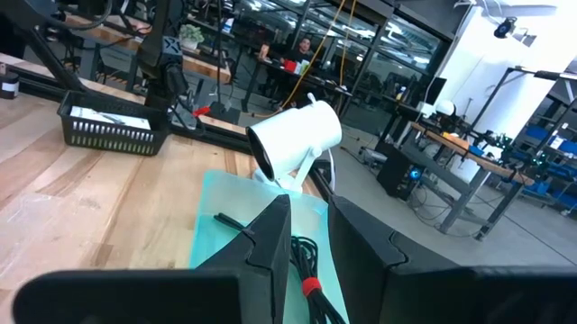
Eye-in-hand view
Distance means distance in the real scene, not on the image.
Distance, the spot at pixel (408, 54) to the spot at pixel (526, 252)? No need to be exact.
=> 3.3 m.
what is distance of the spot at pixel (526, 252) to the camera
No need to be exact.
=> 3.2 m.
whats closer to the camera the spot at pixel (435, 94) or the spot at pixel (206, 211)
=> The spot at pixel (206, 211).
I need to know which of the spot at pixel (419, 138) and the spot at pixel (139, 121) is farther from the camera.
=> The spot at pixel (419, 138).
